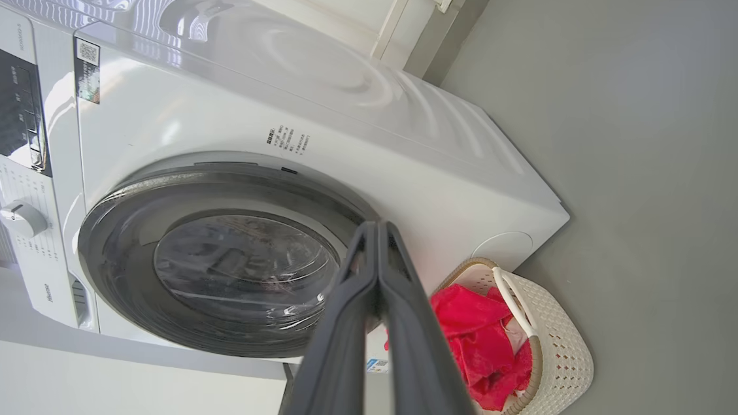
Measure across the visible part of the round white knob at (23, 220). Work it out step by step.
Physical span ~ 5.5 cm
Edge pixels: (13, 200), (32, 237)
Span in pixels = sqrt((32 - 13)**2 + (237 - 200)**2) = 42 px
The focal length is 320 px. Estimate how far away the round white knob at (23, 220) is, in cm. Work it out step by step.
Depth = focal length * physical span / span in pixels = 320 * 5.5 / 42 = 41.9 cm
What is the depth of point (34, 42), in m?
0.31
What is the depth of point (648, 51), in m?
0.48
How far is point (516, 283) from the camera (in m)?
0.47
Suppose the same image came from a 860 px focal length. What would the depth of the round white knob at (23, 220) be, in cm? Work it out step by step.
Depth = focal length * physical span / span in pixels = 860 * 5.5 / 42 = 112.6 cm
